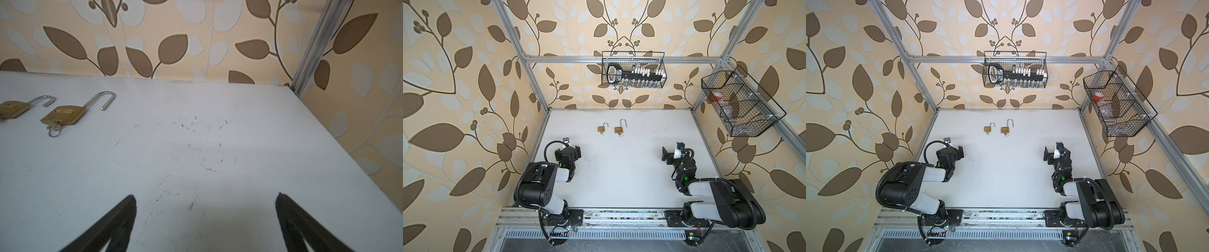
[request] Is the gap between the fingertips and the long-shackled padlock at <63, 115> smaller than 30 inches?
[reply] Yes
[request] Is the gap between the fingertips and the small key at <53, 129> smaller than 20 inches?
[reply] Yes
